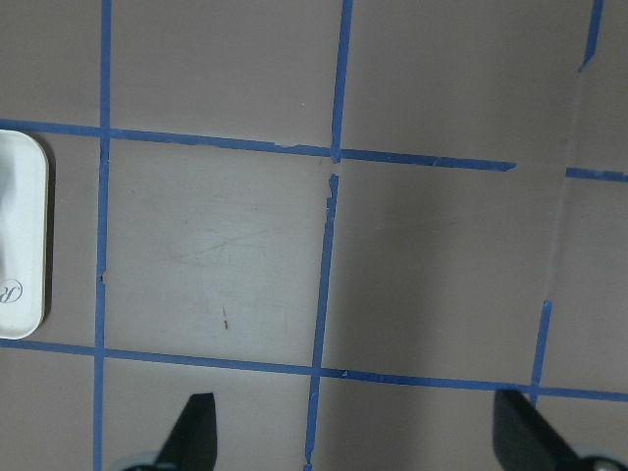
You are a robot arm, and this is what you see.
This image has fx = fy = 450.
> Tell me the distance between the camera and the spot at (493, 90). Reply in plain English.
Around 0.458 m.
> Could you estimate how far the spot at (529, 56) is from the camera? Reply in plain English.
Approximately 0.453 m.
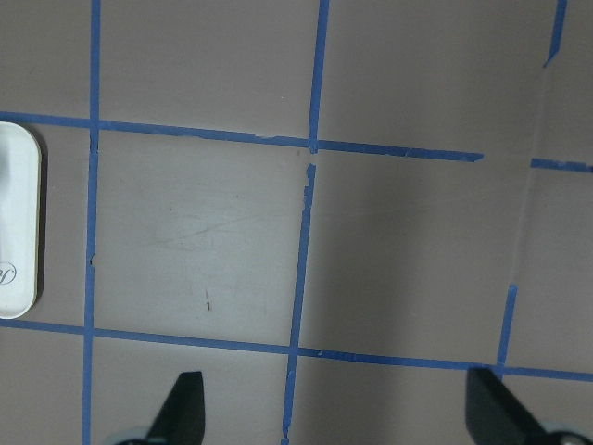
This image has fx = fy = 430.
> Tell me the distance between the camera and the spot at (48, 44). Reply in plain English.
Around 0.461 m.
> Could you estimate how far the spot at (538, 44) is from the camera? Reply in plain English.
Approximately 0.448 m.
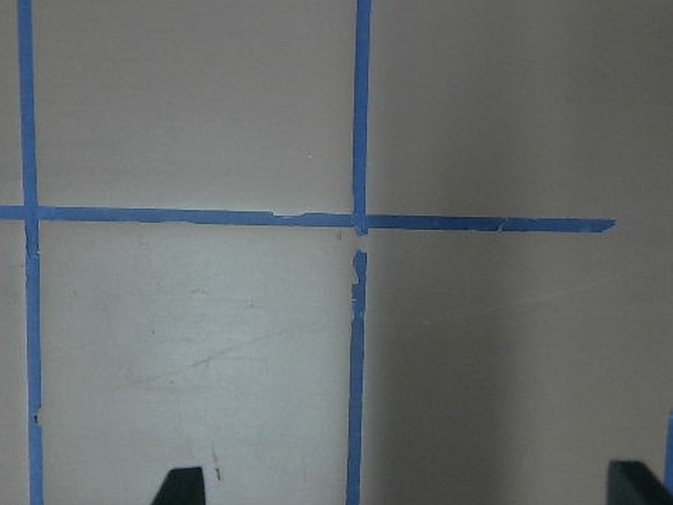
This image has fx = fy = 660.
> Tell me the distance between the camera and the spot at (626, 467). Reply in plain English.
Around 0.139 m.
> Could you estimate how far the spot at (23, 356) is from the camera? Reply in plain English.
Approximately 0.499 m.
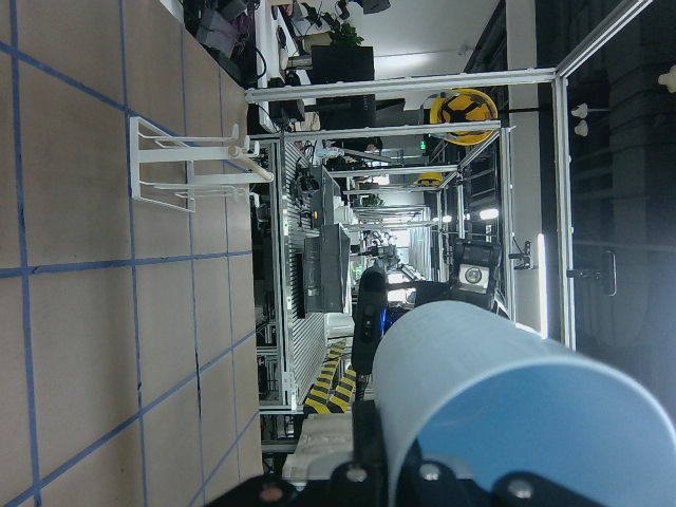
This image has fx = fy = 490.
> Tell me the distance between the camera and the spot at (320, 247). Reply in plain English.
Around 2.260 m.
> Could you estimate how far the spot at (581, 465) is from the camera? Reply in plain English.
Approximately 0.161 m.
